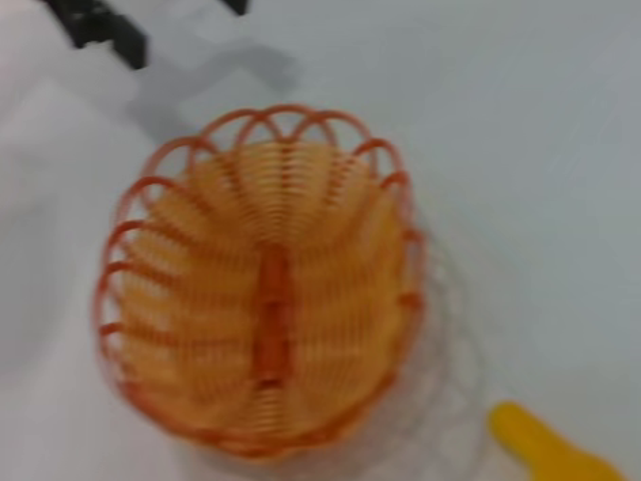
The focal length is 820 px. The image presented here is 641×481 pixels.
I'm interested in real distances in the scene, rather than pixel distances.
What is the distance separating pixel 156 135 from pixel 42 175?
6.6cm

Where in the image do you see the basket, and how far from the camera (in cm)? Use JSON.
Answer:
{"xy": [262, 351], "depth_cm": 32.1}

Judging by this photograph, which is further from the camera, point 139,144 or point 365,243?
point 139,144

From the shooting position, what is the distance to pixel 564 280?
33.6 cm

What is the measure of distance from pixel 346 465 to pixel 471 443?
44 mm

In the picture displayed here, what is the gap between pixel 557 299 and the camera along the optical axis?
0.329m

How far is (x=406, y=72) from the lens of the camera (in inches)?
18.31

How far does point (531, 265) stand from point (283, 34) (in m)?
0.251

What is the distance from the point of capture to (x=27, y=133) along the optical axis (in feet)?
1.588

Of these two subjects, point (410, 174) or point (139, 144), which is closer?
point (410, 174)

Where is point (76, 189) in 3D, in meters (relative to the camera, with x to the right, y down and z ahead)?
(-0.130, -0.027, 0.436)

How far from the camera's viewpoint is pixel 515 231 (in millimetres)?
360

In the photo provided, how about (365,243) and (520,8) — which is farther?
(520,8)

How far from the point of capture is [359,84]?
0.465 meters

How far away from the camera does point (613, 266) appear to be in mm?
337

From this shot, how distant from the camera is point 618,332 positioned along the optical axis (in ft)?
1.025

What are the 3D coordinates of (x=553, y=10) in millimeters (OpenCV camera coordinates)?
(134, -133, 488)

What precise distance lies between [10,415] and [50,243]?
4.05 inches
